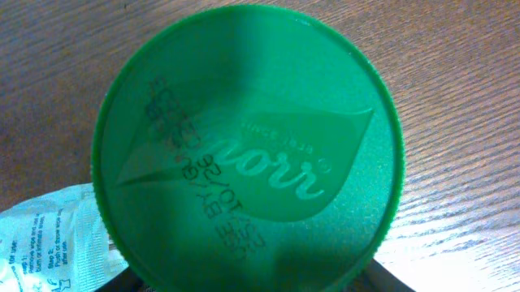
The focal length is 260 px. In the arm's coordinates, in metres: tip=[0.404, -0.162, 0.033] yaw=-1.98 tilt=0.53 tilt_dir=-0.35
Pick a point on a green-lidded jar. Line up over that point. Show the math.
Green-lidded jar: pixel (248, 154)
Spot straight below the gripper: (257, 242)
Error right in the picture ≈ -0.001 m
Error up in the picture ≈ 0.030 m
Picture right, in the arm's axes = (cos(yaw), sin(yaw)) = (cos(-1.98), sin(-1.98)) = (-0.398, -0.917)
Picture up, in the arm's axes = (-sin(yaw), cos(yaw)) = (0.917, -0.398)
Move = error right × picture right + error up × picture up = -0.001 × (-0.398, -0.917) + 0.030 × (0.917, -0.398) = (0.028, -0.011) m
New position = tip + move = (0.404, -0.162) + (0.028, -0.011) = (0.432, -0.173) m
Distance to move = √(0.028² + (-0.011)²) = 0.030 m
Lined up to begin with (within 0.02 m)? 0.030 ≥ 0.02, so no
